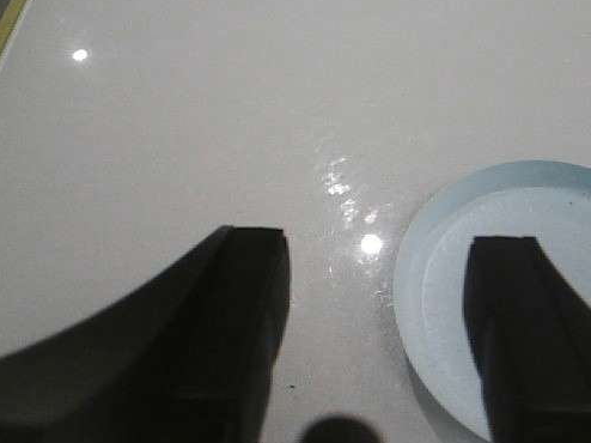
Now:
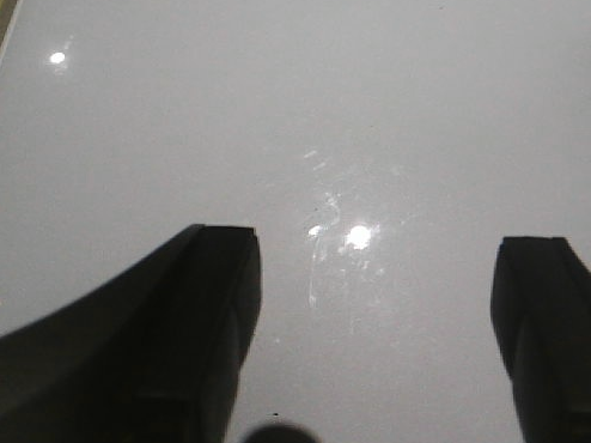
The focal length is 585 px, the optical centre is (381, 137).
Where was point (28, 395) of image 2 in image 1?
on the gripper
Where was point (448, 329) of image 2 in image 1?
hidden
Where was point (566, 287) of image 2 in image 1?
on the gripper
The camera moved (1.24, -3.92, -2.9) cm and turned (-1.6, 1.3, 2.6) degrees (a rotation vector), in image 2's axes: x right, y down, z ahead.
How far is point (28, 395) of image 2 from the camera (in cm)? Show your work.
In image 1: it moves with the camera, so can't triangulate
Estimated depth ≈ 6.4 cm
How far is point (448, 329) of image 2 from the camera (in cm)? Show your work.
In image 1: hidden, so can't triangulate
Estimated depth ≈ 39.7 cm
